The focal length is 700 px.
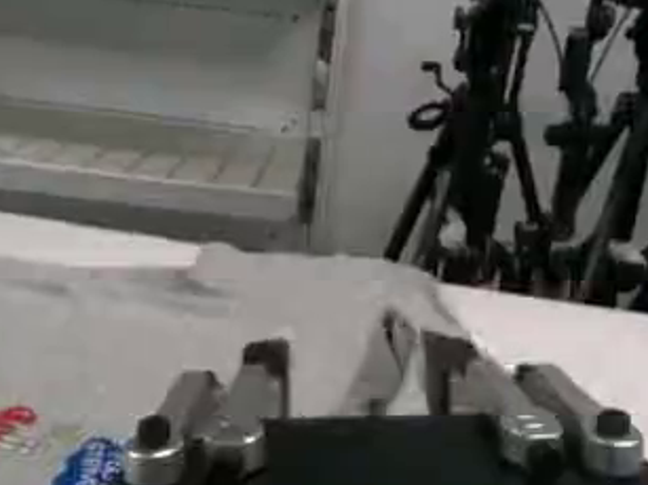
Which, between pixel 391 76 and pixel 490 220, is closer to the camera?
pixel 490 220

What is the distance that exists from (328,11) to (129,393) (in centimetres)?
53.5

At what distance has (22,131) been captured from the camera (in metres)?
1.109

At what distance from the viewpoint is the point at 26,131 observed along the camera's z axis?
1113mm

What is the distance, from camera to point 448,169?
1.007 meters

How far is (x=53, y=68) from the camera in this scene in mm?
1262

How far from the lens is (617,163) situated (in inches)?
42.42

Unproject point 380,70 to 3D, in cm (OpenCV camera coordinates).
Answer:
(11.4, -34.2, 137.8)

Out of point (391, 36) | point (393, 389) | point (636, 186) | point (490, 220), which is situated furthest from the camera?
point (391, 36)

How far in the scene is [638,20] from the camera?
1.021 m

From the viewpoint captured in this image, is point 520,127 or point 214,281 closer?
point 214,281

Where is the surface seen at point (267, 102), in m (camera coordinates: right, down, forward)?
(-0.103, -0.255, 1.264)

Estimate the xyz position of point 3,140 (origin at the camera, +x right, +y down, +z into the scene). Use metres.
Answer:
(-0.483, -0.155, 1.058)

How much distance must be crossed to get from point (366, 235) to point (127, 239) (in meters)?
0.947

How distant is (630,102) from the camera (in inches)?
41.46

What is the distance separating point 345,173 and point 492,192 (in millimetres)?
526

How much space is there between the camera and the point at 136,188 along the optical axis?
0.937m

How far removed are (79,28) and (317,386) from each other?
41.70 inches

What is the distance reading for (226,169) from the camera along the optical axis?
3.453ft

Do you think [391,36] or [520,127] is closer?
[520,127]

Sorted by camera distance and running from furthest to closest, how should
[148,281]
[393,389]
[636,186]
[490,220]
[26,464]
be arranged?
1. [636,186]
2. [490,220]
3. [148,281]
4. [393,389]
5. [26,464]

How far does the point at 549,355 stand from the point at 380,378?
122mm

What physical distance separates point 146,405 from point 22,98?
109.2 cm
